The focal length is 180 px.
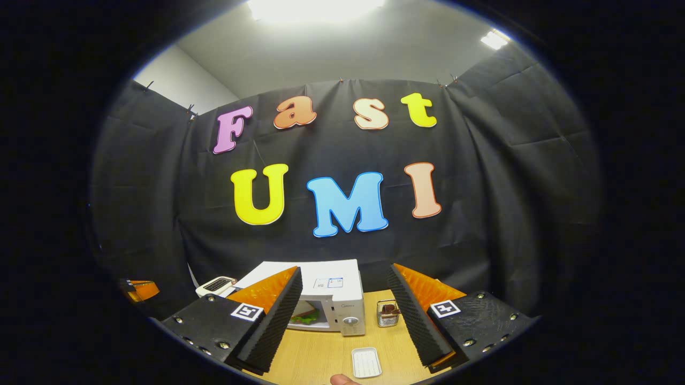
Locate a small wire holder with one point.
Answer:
[388,313]

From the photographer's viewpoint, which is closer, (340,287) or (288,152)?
(340,287)

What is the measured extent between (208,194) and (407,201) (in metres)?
1.02

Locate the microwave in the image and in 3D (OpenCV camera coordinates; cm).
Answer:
(334, 291), at (-2.6, 29.9, 40.7)

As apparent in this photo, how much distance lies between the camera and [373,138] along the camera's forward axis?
2.585ft

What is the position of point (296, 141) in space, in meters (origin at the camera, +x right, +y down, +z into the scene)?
(-0.225, -0.294, 0.769)

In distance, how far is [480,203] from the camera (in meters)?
0.72

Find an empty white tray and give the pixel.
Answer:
(366, 362)

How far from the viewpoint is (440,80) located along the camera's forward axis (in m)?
0.81

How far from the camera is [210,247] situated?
2.153 feet

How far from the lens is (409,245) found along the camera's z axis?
29.27 inches

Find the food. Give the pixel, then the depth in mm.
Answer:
(305, 318), 460 mm

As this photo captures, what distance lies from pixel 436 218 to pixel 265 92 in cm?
126.7

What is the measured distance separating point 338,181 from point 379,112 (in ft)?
1.58

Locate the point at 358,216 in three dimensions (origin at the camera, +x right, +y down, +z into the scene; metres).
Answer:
(0.068, 0.104, 0.762)

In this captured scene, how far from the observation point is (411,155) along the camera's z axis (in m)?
0.79

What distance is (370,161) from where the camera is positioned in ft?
2.55

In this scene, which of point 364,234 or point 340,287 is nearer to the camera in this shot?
point 340,287

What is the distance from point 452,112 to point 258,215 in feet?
4.22

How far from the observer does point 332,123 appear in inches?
30.94
